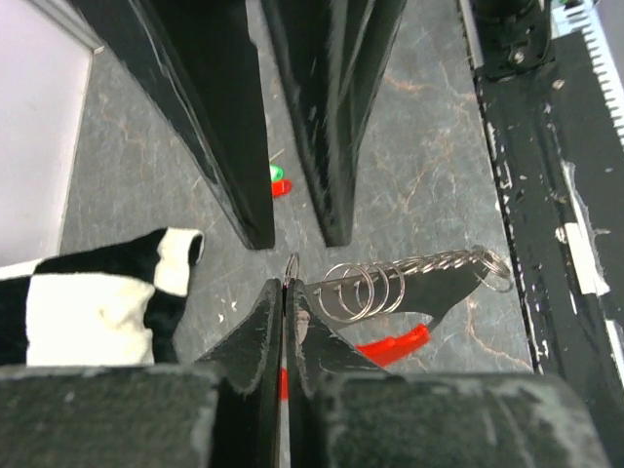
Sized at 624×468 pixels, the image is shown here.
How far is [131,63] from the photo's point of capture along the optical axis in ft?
0.28

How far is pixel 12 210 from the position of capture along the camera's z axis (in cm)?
68.6

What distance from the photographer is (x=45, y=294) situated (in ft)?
1.51

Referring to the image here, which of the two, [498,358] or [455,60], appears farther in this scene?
[455,60]

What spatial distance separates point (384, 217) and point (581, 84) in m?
0.25

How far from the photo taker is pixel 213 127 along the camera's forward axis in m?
0.09

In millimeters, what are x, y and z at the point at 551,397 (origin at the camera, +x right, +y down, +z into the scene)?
(19, 13, 33)

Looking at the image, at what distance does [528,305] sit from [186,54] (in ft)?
1.38

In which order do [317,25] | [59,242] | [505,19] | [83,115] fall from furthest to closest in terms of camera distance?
[83,115] → [59,242] → [505,19] → [317,25]

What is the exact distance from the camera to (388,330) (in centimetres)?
46.3

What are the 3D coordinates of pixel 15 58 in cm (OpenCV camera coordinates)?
(-54.2, -32.0, 73.5)

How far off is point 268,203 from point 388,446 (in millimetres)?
97

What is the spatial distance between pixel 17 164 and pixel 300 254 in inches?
21.77

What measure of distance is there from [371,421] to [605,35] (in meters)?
0.58

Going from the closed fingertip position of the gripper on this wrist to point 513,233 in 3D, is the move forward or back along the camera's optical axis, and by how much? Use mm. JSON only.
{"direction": "forward", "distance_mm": 293}

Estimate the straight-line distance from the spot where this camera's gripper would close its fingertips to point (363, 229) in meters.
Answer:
0.36

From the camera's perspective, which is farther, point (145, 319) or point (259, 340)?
point (145, 319)

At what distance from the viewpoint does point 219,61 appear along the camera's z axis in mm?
99

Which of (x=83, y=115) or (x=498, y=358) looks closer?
(x=498, y=358)

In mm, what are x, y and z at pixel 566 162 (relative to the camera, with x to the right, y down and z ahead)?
(257, -73, 438)

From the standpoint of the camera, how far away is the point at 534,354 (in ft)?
1.32

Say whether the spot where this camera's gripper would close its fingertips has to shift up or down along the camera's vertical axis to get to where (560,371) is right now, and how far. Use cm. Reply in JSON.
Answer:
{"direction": "down", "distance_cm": 10.6}

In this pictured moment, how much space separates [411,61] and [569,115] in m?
0.20

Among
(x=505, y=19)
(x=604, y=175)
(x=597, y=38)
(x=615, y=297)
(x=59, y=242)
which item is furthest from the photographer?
(x=59, y=242)

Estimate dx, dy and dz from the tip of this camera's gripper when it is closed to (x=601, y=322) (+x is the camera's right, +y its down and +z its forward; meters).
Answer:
(0.269, 0.060, 0.240)

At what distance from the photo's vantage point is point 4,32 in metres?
0.72

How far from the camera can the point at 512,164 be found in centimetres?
46.3
